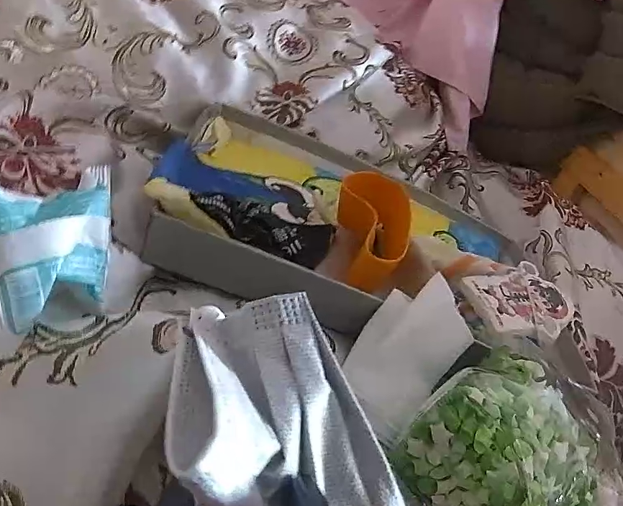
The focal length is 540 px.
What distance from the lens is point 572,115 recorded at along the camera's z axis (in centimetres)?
76.0

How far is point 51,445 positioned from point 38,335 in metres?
0.056

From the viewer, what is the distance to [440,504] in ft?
0.836

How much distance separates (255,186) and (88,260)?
0.250 meters

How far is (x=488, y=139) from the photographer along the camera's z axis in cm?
82.4

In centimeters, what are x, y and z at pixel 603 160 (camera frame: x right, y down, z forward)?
(45.4, -16.2, 74.4)

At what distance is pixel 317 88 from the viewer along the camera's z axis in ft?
1.905

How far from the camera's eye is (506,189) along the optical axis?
0.723 meters

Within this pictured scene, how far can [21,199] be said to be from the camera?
0.670ft

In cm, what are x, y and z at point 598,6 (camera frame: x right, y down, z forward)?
(46.9, -41.8, 71.8)

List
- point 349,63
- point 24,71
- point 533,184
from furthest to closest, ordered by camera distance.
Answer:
point 533,184, point 349,63, point 24,71

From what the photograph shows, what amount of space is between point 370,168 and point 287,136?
0.090m

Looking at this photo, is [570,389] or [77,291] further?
[570,389]

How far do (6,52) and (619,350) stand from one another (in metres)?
0.632

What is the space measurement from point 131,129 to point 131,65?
7.9 cm

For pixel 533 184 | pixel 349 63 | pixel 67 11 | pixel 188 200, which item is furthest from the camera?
pixel 533 184

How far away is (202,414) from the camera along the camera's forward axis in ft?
0.418

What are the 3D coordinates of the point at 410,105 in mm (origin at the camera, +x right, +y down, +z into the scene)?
(133, -198, 691)

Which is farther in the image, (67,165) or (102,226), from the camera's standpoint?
(67,165)

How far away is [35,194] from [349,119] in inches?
15.72

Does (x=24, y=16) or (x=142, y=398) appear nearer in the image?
(x=142, y=398)

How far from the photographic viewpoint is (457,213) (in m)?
0.572

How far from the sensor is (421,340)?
30.8cm
